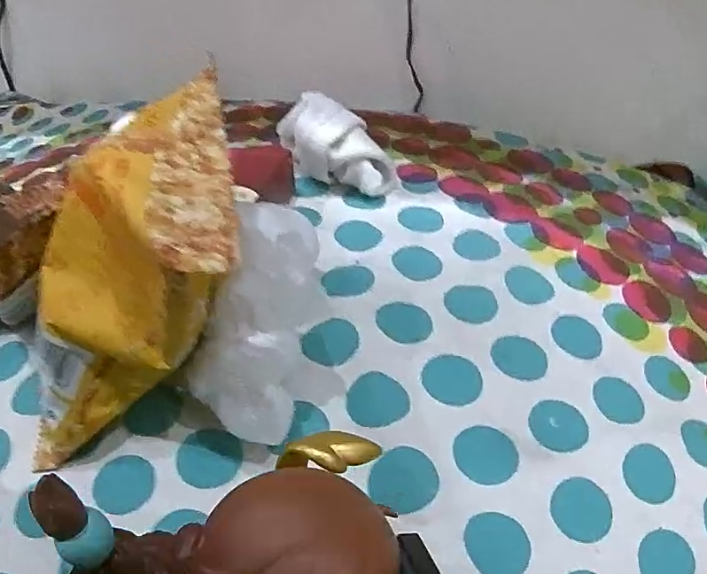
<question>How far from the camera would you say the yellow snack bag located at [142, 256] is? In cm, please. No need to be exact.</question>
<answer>~13 cm</answer>
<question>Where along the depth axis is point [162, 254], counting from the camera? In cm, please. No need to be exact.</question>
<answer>~12 cm</answer>
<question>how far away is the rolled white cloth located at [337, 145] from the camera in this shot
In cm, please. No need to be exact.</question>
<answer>~29 cm</answer>
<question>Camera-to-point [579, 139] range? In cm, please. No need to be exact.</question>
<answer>~36 cm</answer>
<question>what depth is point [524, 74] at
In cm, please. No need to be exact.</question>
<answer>~34 cm</answer>
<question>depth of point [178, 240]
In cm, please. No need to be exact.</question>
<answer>~12 cm</answer>
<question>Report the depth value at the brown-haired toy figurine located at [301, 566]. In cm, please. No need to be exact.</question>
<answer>~8 cm</answer>
